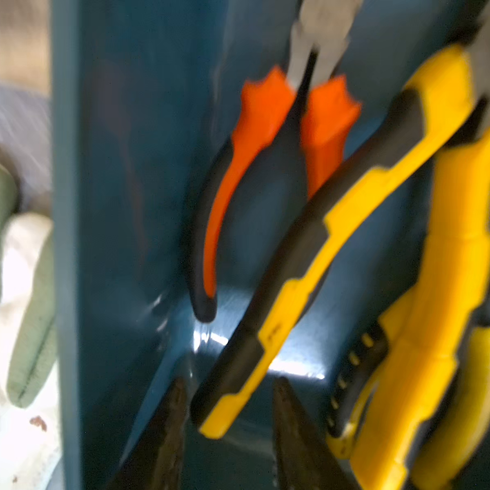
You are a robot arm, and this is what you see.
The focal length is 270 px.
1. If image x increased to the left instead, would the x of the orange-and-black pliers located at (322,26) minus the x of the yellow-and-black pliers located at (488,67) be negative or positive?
positive
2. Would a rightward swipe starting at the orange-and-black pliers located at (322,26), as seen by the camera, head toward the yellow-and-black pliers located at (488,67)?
yes
